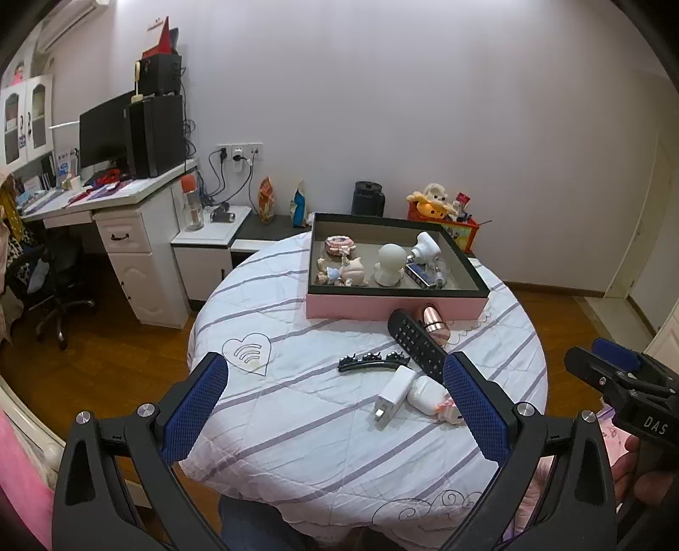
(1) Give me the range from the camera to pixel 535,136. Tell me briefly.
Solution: I'd say 102.0cm.
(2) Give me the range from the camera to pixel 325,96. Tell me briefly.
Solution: I'd say 101.6cm.
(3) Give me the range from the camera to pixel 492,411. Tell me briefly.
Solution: I'd say 6.5cm.
